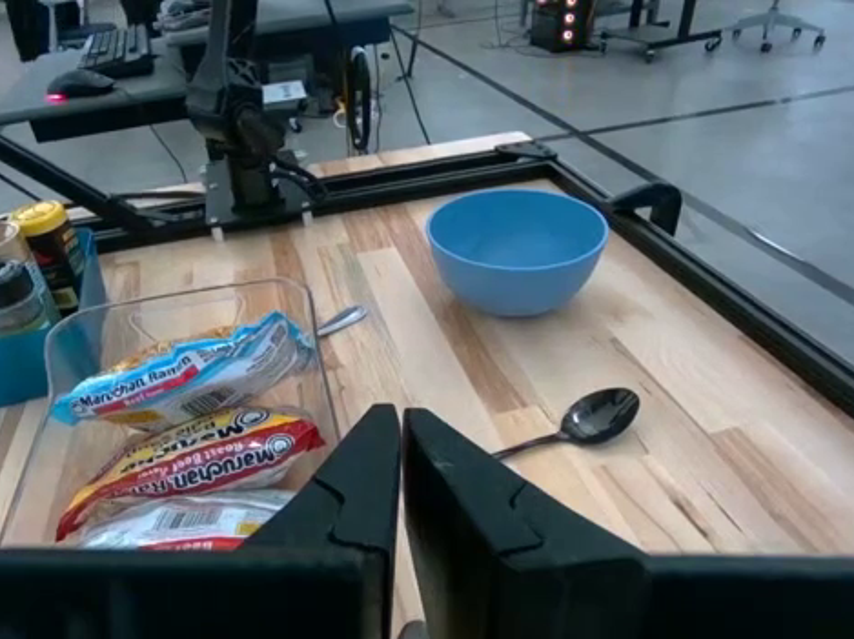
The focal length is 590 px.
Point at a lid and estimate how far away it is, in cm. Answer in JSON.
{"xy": [40, 217], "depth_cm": 51.9}
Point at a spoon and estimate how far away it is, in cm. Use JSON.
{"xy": [598, 417], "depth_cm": 39.0}
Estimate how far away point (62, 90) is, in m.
1.079
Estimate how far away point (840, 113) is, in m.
3.178
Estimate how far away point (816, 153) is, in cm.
281.5
